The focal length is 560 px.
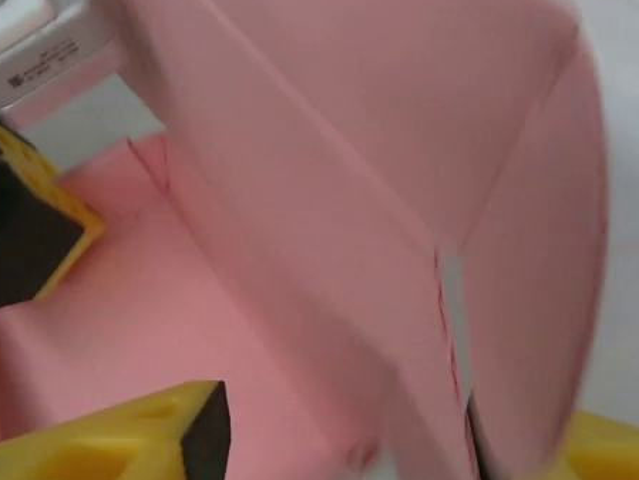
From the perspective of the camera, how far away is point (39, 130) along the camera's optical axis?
290 millimetres

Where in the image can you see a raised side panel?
[316, 154]

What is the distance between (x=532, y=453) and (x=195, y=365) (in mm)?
176

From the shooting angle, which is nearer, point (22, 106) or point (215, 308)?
point (22, 106)

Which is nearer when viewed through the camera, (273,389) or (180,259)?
(273,389)

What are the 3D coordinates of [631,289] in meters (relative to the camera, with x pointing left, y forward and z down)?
(-0.137, 0.240, 0.022)

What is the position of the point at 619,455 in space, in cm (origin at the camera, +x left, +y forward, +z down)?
(-3.8, 7.1, 2.7)

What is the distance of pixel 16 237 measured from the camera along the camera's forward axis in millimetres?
183

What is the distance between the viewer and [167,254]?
0.817ft

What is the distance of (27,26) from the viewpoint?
0.448 feet

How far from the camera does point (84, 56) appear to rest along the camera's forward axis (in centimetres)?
15.4

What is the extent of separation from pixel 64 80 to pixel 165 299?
4.29 inches

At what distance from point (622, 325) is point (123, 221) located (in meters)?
0.223

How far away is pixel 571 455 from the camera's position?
6.9cm

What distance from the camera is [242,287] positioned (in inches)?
9.03

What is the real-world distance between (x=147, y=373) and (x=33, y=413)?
0.044m

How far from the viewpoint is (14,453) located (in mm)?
70

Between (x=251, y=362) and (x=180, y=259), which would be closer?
(x=251, y=362)
